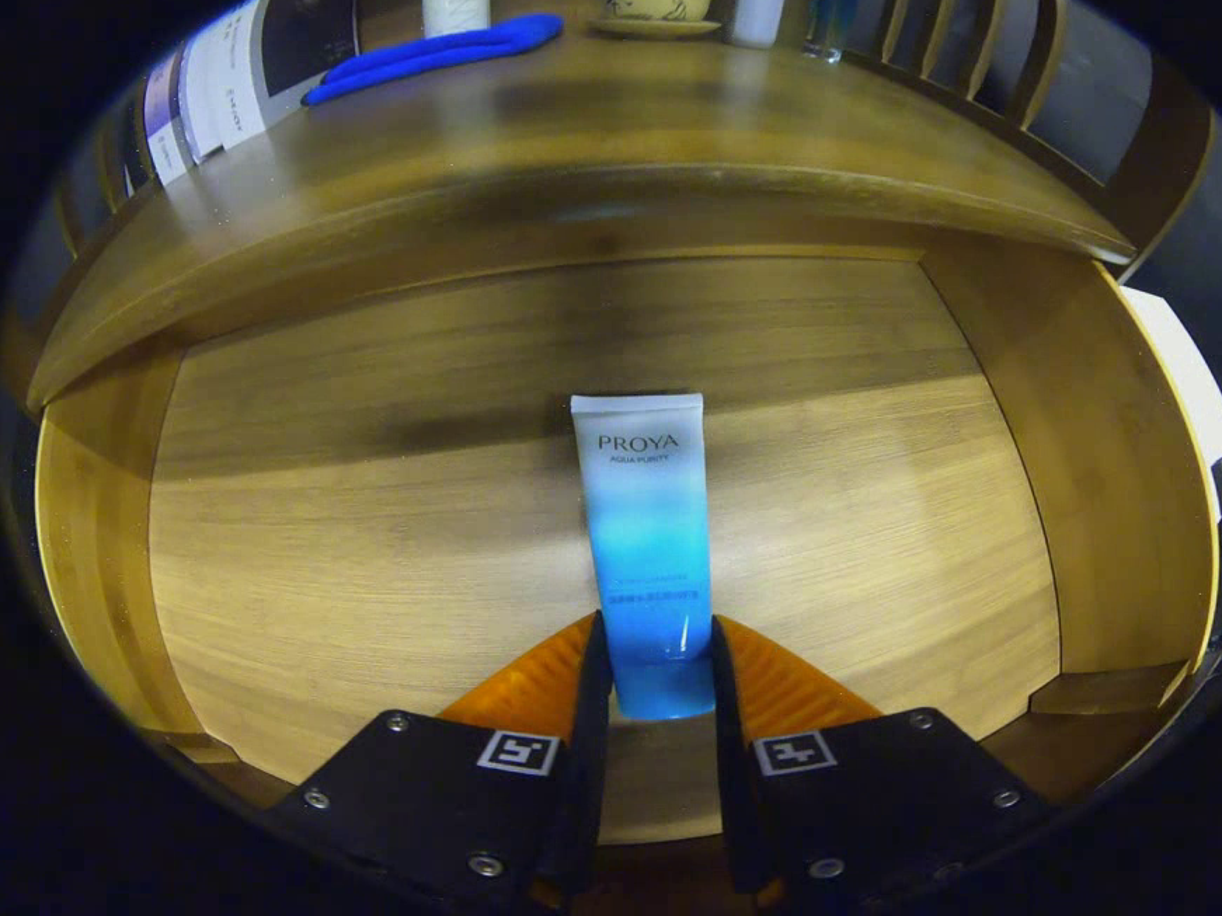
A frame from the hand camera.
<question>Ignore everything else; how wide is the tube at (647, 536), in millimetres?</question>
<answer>33 millimetres</answer>
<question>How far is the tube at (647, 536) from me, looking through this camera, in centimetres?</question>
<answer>12.4 centimetres</answer>
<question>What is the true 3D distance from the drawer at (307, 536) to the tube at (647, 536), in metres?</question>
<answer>0.154 metres</answer>
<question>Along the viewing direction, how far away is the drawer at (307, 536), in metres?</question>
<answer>0.153 metres</answer>
